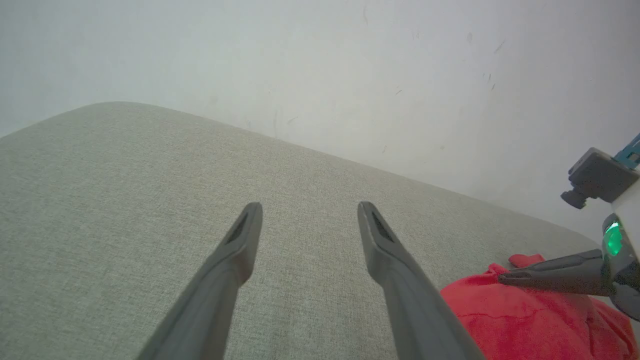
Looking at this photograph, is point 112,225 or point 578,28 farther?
point 578,28

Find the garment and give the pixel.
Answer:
[525, 320]

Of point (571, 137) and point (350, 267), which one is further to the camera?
point (571, 137)

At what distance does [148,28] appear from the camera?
46.8 cm

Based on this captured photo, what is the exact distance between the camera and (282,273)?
0.200 metres

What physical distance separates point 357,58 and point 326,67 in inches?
2.44

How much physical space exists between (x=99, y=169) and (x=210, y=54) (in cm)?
34.9

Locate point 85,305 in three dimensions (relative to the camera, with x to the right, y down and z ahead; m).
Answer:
(-0.144, 0.080, 0.147)

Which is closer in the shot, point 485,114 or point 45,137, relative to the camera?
point 45,137

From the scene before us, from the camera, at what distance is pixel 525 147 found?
55.7 cm

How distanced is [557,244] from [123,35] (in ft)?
2.956

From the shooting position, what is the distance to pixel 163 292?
0.543 feet

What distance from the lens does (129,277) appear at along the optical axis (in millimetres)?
165

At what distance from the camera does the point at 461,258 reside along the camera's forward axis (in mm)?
281

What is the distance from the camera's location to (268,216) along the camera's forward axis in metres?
0.247

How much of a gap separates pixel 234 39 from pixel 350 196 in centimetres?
38.8

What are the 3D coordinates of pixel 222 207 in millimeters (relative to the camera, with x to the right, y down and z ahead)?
(-91, 30, 239)

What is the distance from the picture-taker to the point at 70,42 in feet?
1.589
